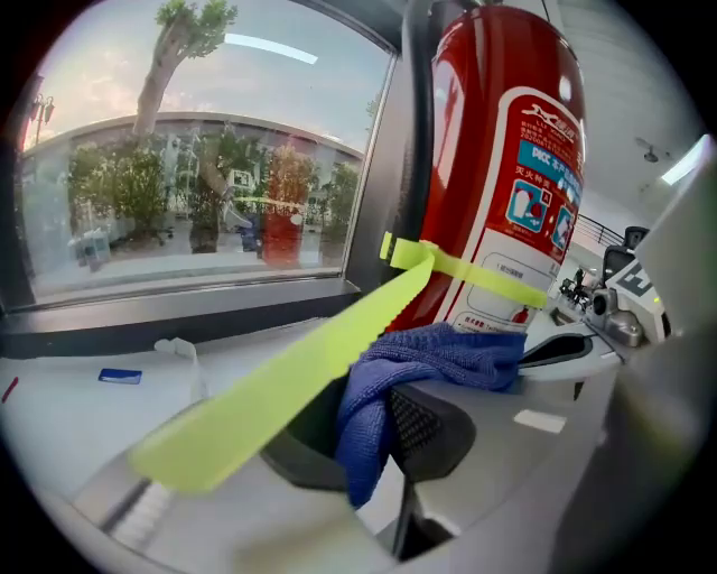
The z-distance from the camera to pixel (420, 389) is 6.8 cm.
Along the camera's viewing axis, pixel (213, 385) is 15.2 cm out.
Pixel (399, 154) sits 23.6 cm from the camera.
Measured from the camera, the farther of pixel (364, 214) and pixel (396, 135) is pixel (364, 214).
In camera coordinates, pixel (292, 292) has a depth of 29.4 cm.
